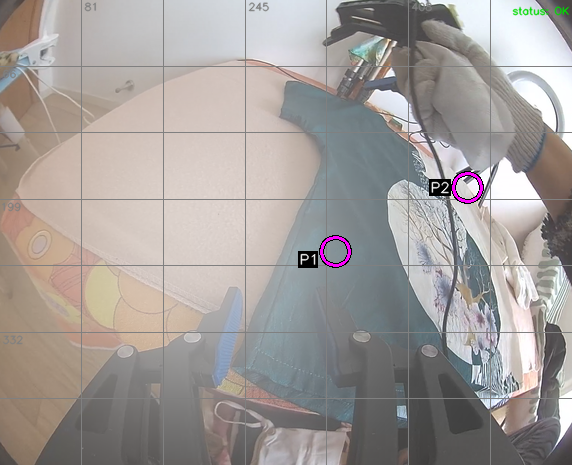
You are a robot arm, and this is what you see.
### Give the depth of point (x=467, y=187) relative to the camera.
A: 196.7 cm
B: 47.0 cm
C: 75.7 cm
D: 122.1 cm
B

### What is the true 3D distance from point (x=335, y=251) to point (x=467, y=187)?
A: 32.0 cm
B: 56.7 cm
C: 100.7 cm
B

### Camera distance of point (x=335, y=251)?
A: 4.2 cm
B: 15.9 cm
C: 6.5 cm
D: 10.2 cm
B

